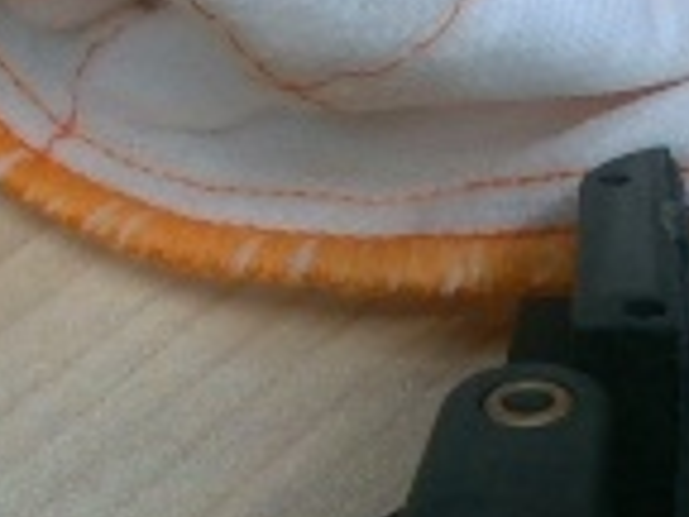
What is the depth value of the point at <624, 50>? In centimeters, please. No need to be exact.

Around 9 cm.

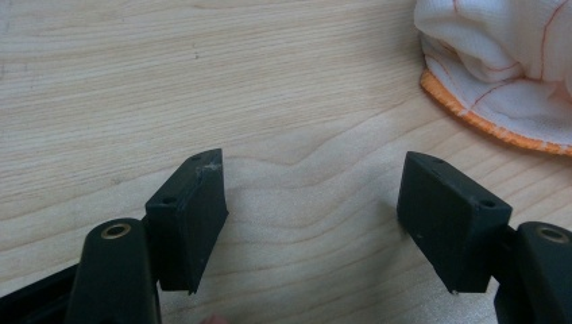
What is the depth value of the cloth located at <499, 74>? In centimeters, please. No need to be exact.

Around 11 cm.

